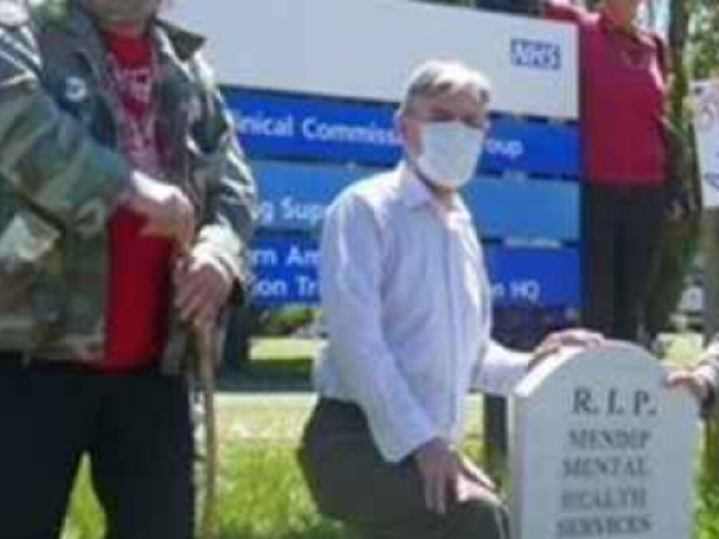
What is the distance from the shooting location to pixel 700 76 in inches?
1050

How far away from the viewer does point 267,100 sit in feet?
19.3

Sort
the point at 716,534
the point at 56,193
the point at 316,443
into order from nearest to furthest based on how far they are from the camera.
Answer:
the point at 56,193 < the point at 316,443 < the point at 716,534

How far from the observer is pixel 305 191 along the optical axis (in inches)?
237

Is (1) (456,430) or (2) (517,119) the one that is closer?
(1) (456,430)

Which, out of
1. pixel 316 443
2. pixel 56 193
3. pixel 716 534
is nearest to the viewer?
pixel 56 193

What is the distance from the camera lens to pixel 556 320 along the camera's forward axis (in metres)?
6.56

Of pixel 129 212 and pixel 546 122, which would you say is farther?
pixel 546 122

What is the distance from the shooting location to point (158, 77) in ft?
12.6

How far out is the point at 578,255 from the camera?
21.6 ft

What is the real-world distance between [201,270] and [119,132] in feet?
1.16

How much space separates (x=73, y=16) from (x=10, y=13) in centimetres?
13

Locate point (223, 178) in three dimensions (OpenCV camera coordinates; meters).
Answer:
(-0.31, -0.21, 3.97)

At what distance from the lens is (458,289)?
4.37 metres

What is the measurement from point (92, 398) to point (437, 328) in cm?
97

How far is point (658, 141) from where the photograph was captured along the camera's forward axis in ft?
21.5

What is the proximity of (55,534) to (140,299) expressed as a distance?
21.7 inches

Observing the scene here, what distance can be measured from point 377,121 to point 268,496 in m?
1.40

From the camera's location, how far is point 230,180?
3990mm

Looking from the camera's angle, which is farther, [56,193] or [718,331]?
[718,331]

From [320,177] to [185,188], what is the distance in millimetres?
2195

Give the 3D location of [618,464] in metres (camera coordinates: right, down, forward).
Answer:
(0.71, 0.54, 4.60)

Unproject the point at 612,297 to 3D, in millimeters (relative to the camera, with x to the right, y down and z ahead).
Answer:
(988, 109, 6584)
